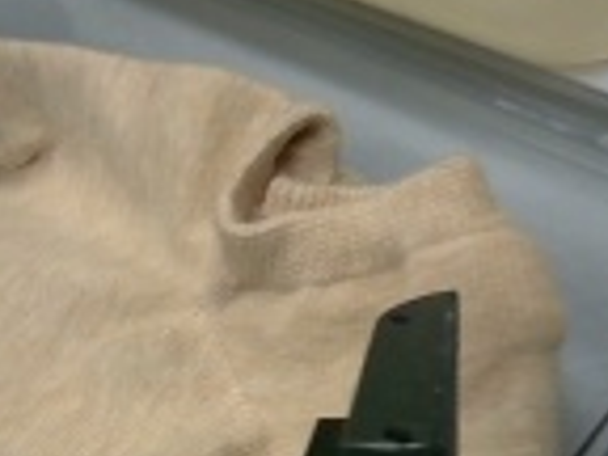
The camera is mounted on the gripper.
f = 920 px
Identify the one closer to the camera: the surface at (x=534, y=289) or the surface at (x=166, y=403).
=> The surface at (x=534, y=289)
Who is nearer to the camera, the surface at (x=242, y=10) or the surface at (x=10, y=82)?
=> The surface at (x=10, y=82)
which one closer to camera, the surface at (x=496, y=344) or the surface at (x=217, y=234)?
=> The surface at (x=496, y=344)
From the viewpoint of this shot, is the surface at (x=90, y=306) under 90 millimeters away?
=> No
